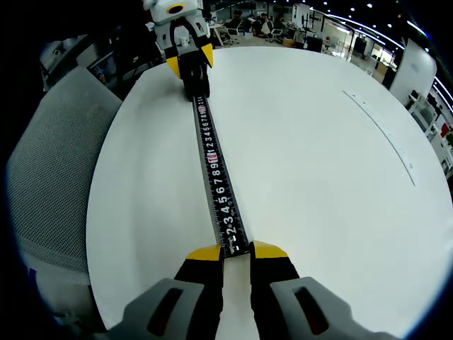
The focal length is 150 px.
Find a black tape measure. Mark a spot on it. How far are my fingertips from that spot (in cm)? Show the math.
Where the fingertips would meet: pixel (235, 242), depth ≈ 12.5 cm
Black tape measure: pixel (225, 216), depth ≈ 12.6 cm
Forward = object depth - fingertip depth = 12.6 - 12.5 = 0.1 cm
Right of the fingertips ≈ -0.9 cm
Down from the fingertips ≈ -2.5 cm
Straight-line distance = sqrt(forward^2 + right^2 + down^2) = sqrt(0.1^2 + (-0.9)^2 + (-2.5)^2) = 2.7 cm
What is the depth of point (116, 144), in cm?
20.8
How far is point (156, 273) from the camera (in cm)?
11.2
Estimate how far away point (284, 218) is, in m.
0.136
